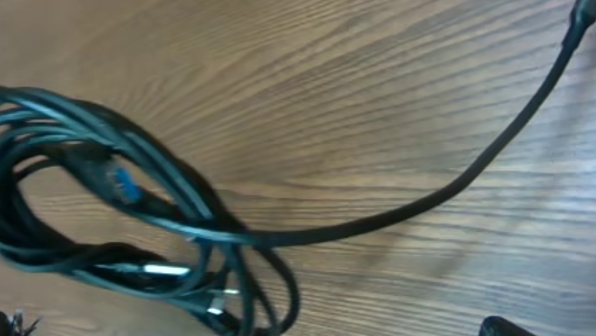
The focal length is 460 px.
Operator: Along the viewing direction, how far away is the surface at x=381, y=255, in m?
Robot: 0.335 m
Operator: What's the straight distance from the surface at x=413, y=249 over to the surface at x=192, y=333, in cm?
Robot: 24.8 cm
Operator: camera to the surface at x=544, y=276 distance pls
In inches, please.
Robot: 10.8 in
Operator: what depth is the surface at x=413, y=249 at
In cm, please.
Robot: 32.1 cm
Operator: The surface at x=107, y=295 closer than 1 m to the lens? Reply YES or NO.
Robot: YES
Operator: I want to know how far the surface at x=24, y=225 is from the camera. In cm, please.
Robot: 19.9 cm
